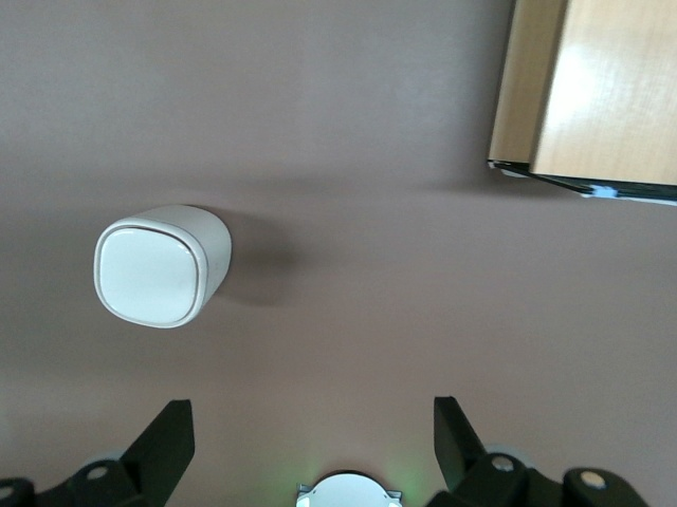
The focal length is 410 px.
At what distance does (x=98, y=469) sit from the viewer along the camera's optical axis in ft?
0.31

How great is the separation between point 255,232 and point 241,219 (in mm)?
28

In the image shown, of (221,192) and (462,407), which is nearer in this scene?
(221,192)

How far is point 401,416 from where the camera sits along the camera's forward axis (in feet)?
2.20

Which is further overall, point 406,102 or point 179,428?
point 406,102

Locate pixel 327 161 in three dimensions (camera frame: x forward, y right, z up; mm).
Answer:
(557, -22, 128)

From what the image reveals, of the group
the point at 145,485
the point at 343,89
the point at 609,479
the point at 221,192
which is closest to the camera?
the point at 609,479

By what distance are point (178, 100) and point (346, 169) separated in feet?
0.80

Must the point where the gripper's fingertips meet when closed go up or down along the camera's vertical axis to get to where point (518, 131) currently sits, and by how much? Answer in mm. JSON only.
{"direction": "up", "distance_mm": 198}

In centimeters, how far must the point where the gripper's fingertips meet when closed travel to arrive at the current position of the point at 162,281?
37.3

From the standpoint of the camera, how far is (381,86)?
0.53 m

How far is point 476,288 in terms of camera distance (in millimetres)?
601

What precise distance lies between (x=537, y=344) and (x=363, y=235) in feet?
1.05

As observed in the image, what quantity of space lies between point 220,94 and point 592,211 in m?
0.53

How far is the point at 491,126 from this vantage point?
53.5cm

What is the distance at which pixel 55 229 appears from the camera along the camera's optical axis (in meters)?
0.60

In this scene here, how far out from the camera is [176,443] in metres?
0.13

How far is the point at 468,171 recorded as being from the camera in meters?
0.55

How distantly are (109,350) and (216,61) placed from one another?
1.570 ft

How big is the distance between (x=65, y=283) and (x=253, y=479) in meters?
0.46

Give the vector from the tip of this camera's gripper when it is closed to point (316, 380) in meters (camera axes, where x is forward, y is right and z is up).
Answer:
(0.502, -0.033, -0.151)

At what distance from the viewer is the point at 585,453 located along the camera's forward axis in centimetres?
67.7

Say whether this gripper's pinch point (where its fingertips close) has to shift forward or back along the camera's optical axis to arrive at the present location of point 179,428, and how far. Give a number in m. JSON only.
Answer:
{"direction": "back", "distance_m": 0.022}

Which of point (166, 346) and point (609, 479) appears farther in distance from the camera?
point (166, 346)

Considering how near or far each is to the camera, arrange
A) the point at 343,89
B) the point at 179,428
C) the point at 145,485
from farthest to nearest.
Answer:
the point at 343,89
the point at 179,428
the point at 145,485

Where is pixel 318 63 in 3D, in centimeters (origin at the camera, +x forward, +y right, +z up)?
(52.2, -3.1, 24.6)

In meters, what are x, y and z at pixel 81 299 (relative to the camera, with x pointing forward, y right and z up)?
(0.633, -0.409, -0.071)
